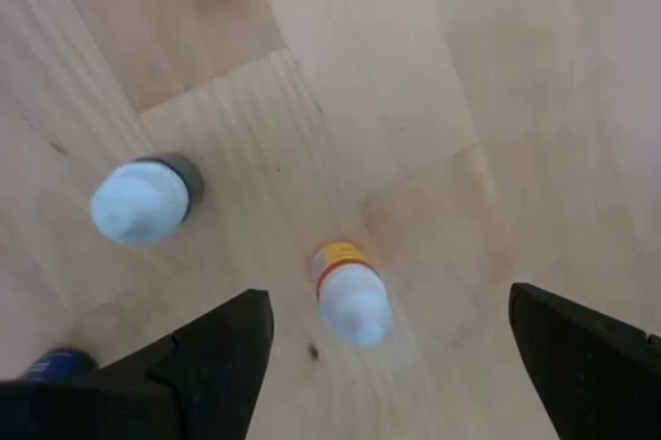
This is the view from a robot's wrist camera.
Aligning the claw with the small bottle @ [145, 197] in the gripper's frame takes 5.3 centimeters left and 3.2 centimeters up.
